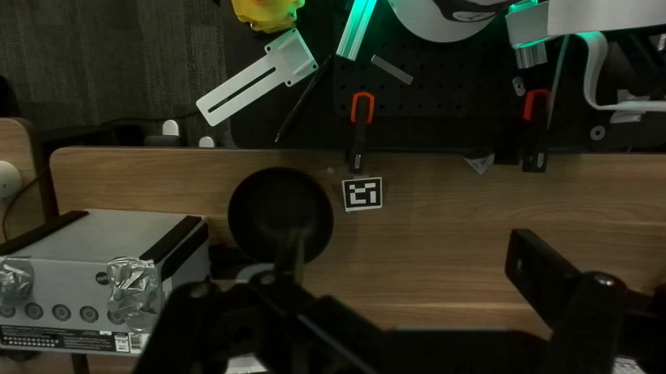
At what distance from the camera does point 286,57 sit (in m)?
0.599

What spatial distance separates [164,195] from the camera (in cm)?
69.0

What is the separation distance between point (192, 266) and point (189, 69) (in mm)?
1211

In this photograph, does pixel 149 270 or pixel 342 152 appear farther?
pixel 342 152

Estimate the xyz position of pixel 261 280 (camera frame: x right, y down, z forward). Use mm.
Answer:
(-22, 27, 113)

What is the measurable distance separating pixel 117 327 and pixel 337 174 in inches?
15.66

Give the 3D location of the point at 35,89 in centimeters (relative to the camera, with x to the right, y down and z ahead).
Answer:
(-128.9, -42.9, 164.9)

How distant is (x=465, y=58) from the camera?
0.562 meters

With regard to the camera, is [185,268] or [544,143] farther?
[185,268]

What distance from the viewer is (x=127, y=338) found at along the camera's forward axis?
534 mm

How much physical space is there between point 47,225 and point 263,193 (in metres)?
0.347

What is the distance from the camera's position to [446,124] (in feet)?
1.936

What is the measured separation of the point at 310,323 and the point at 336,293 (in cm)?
65.8

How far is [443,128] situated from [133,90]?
58.82 inches

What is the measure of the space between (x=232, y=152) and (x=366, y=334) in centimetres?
61.2

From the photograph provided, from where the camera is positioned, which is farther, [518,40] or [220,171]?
[220,171]

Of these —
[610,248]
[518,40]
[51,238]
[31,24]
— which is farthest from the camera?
[31,24]

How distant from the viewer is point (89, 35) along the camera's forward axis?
158.3 cm

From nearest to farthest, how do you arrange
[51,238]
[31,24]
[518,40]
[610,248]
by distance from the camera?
1. [518,40]
2. [51,238]
3. [610,248]
4. [31,24]

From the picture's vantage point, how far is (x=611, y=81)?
0.502 m

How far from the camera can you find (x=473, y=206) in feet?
2.177

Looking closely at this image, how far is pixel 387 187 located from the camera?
662 mm

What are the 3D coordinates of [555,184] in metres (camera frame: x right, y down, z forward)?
(0.374, -0.007, 0.646)
